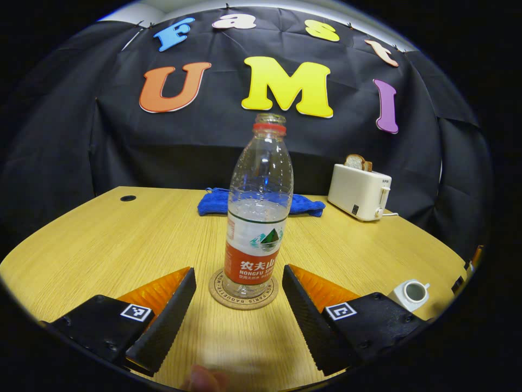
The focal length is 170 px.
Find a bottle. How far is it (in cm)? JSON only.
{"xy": [261, 191], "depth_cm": 13.4}
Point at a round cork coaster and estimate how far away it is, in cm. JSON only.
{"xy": [244, 304], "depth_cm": 16.4}
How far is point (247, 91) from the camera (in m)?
0.509
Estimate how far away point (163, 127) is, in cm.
54.0
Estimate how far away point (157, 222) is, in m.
0.343
